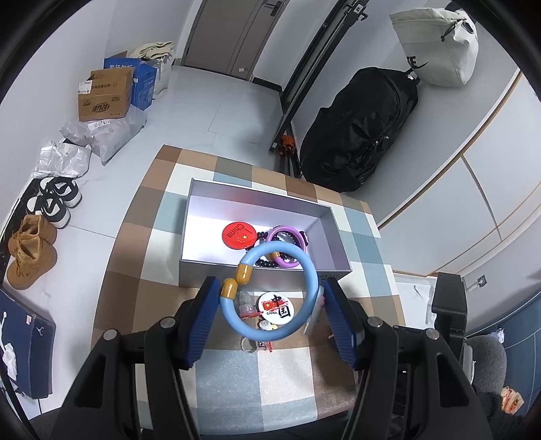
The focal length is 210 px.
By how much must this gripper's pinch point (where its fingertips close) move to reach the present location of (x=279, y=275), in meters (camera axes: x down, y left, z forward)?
(0.008, -0.010, 0.066)

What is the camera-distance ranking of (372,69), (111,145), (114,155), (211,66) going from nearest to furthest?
(372,69)
(111,145)
(114,155)
(211,66)

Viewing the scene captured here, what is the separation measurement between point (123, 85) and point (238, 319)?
1.02 meters

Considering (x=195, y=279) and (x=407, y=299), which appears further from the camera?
(x=407, y=299)

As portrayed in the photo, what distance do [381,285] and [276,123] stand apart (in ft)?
4.87

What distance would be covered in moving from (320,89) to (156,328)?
131.9 cm

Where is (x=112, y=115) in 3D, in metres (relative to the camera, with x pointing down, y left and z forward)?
(-0.536, 0.732, 0.648)

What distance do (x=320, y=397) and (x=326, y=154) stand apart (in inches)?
22.35

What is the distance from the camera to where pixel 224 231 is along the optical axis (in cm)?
25.1

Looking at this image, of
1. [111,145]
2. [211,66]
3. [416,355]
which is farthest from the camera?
[211,66]

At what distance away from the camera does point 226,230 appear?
0.25 meters

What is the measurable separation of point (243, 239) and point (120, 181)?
0.75 meters

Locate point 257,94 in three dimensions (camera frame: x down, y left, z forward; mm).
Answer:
(-1324, 126, 1720)

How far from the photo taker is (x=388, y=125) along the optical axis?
40.3cm

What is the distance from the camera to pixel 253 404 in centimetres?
15.2

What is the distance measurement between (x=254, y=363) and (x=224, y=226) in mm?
165

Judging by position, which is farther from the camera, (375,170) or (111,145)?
(111,145)

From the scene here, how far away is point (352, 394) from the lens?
0.19 m

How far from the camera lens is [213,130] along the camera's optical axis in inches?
43.49

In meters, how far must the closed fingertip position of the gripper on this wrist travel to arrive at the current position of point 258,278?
0.07

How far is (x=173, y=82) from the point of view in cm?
132.8

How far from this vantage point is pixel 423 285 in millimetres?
1104

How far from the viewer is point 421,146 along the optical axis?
1.308ft

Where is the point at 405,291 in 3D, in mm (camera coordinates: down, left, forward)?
(346, -775, 978)

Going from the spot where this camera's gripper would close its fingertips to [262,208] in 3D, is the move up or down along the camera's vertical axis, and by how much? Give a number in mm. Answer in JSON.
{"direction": "up", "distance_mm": 62}

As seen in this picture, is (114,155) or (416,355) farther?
(114,155)

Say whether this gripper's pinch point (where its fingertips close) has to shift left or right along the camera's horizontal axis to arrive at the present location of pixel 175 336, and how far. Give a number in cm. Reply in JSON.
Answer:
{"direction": "left", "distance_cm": 3.7}
